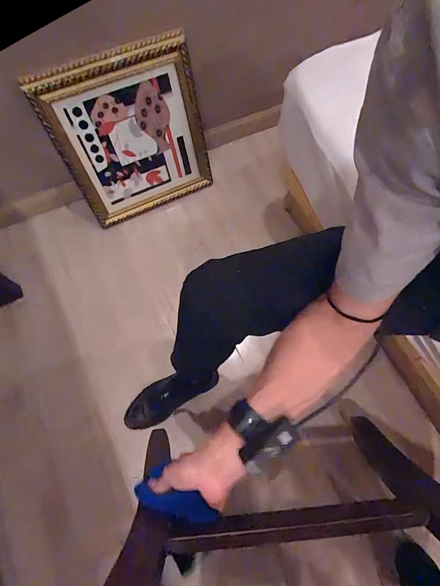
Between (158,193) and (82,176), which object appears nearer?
(82,176)

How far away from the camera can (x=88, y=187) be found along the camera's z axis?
98.5 centimetres

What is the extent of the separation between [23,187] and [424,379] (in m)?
1.21

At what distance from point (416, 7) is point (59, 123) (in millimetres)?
876

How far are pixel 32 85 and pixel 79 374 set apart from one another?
2.500ft

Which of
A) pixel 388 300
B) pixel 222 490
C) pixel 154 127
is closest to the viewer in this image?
pixel 388 300

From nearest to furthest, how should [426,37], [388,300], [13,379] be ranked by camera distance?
[426,37] < [388,300] < [13,379]

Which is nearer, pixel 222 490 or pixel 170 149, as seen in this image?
pixel 222 490

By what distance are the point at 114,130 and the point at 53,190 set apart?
0.28 metres

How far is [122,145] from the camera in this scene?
94.0 cm

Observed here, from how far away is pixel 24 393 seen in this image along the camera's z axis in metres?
0.84

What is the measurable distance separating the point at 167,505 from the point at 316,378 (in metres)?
0.28

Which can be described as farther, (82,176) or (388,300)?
(82,176)

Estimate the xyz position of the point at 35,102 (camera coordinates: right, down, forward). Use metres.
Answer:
(-0.435, -0.450, 0.723)

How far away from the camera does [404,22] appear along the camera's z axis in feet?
0.55

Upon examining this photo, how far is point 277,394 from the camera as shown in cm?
37.6

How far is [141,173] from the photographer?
1.05 m

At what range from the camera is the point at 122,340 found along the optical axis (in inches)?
37.43

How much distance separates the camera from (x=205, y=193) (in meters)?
1.21

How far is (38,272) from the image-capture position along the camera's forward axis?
100.4cm

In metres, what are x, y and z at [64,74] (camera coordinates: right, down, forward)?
(-0.377, -0.528, 0.743)

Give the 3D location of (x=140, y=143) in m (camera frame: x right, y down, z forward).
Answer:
(-0.248, -0.468, 0.958)

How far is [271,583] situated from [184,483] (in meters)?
0.57
